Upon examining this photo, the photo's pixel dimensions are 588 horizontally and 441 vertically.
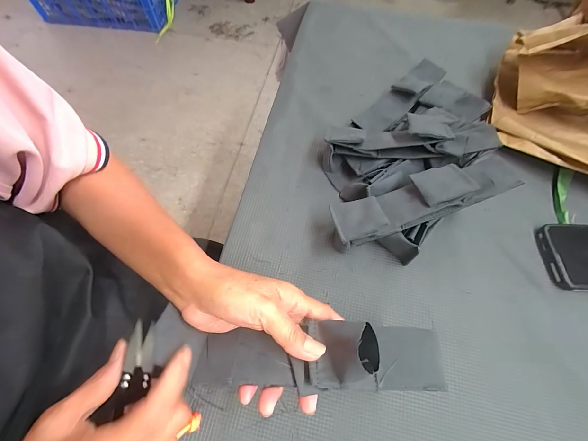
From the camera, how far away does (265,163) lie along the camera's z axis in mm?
388

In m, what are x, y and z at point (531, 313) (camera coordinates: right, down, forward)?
(0.258, 0.100, 0.304)

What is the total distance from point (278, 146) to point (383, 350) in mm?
296

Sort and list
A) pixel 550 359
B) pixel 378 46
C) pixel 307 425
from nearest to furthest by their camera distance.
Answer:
pixel 307 425 < pixel 550 359 < pixel 378 46

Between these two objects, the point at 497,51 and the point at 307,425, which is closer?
the point at 307,425

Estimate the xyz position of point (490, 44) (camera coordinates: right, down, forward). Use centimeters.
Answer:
(33.5, -30.1, 47.8)

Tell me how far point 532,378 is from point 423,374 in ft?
0.518

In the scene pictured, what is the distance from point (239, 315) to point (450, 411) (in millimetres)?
230

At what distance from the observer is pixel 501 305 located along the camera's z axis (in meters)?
0.309

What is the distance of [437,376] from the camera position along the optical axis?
21.2 centimetres

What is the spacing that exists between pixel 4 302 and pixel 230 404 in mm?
194

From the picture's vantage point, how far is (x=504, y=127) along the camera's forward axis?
15.28 inches

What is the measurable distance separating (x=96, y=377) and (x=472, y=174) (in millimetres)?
374

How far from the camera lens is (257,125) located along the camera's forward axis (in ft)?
5.410

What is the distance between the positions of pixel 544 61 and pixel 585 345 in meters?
0.387

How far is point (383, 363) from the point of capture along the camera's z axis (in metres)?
0.219

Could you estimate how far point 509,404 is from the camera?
0.267m

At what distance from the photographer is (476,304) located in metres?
0.309

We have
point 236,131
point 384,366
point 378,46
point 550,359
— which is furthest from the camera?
point 236,131

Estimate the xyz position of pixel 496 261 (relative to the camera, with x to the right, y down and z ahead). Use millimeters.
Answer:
(238, 49, 328)

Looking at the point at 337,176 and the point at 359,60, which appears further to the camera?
the point at 359,60

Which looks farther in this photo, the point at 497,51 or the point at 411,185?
the point at 497,51

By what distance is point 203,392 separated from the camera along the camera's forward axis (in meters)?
0.267
